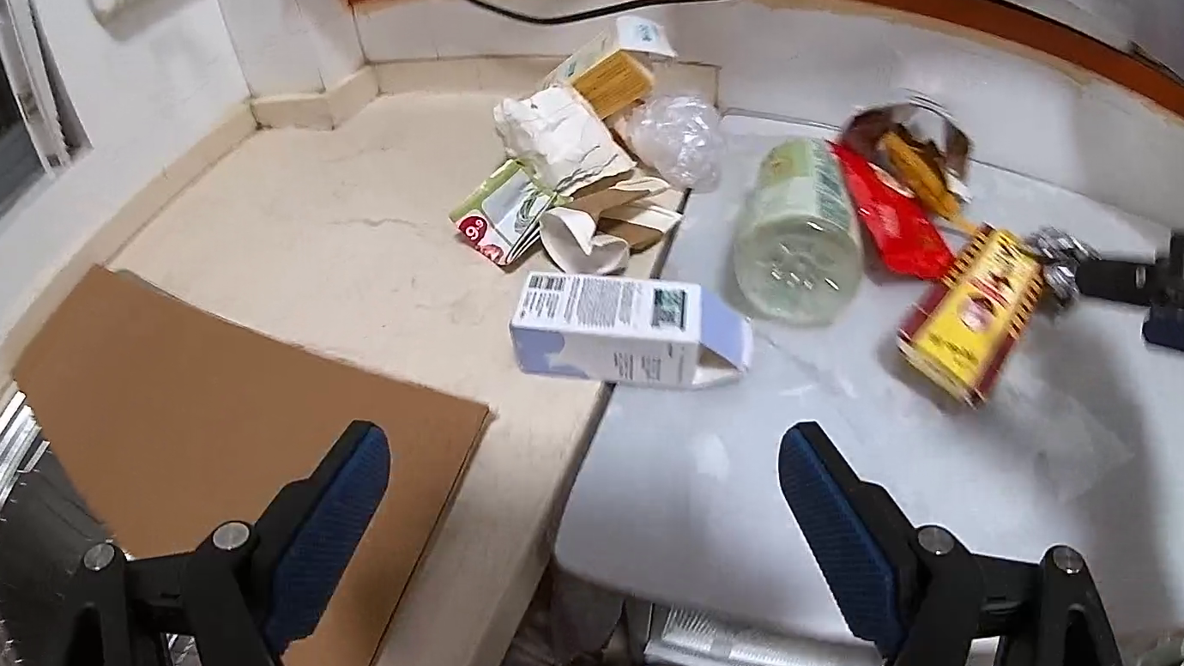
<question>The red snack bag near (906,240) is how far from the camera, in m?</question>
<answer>0.273 meters</answer>
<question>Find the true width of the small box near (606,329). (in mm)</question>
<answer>49 millimeters</answer>
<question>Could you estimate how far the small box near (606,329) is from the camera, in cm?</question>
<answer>23.1 centimeters</answer>
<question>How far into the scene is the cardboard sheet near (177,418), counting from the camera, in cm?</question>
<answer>24.7 centimeters</answer>
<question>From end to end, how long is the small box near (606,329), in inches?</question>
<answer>4.5 inches</answer>
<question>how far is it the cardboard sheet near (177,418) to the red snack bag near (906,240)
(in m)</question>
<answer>0.455 meters</answer>
